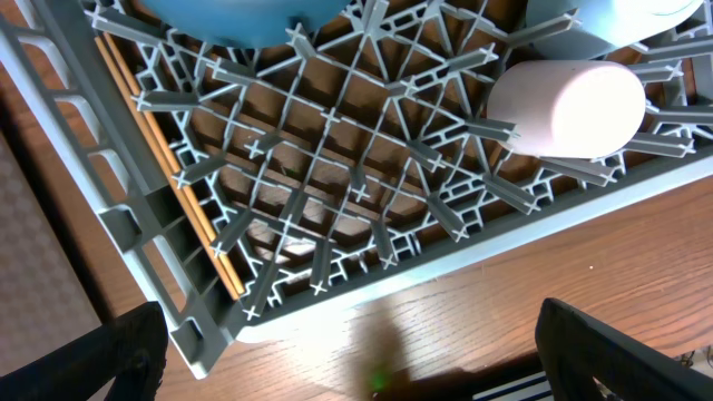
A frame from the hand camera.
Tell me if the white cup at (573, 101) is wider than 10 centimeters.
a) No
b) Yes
a

